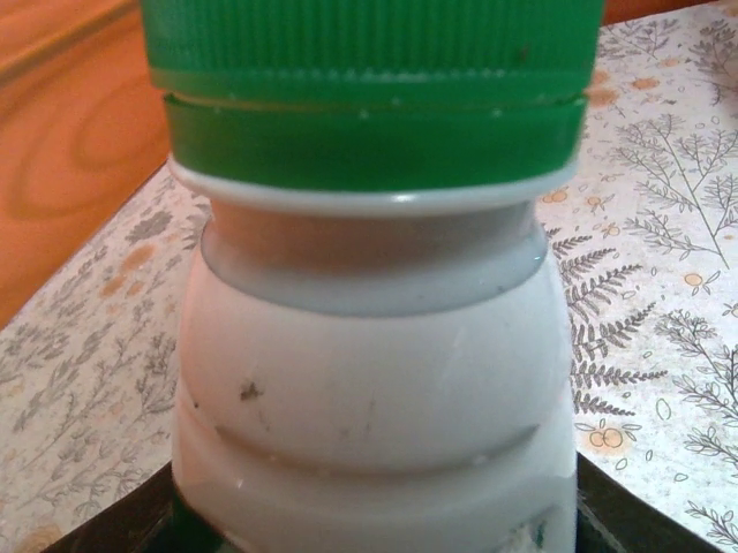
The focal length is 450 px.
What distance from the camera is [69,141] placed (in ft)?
1.92

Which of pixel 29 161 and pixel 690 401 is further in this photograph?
pixel 29 161

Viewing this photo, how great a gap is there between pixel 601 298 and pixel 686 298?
0.133 feet

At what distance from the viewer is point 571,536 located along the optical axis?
0.06 m

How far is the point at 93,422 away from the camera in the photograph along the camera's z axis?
1.055 feet

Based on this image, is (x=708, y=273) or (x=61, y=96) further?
(x=61, y=96)

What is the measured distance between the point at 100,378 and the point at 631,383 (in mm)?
368

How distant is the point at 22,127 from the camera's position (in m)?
0.54

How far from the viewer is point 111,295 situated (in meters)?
0.44

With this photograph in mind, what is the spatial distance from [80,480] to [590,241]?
36.2 cm

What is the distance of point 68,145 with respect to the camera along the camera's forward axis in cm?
58.2

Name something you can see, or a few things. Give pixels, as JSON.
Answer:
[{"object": "green cap", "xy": [369, 69]}, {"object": "white bottle", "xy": [369, 392]}]

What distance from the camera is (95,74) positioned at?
0.61 m

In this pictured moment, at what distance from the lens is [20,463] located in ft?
1.04

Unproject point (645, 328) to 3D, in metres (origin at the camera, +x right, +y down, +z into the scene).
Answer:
(0.143, 0.028, 0.232)

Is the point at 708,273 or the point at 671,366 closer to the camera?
the point at 671,366

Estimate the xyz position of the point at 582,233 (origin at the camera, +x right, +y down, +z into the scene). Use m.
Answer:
(0.139, -0.027, 0.292)

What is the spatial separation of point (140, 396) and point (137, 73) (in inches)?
21.78
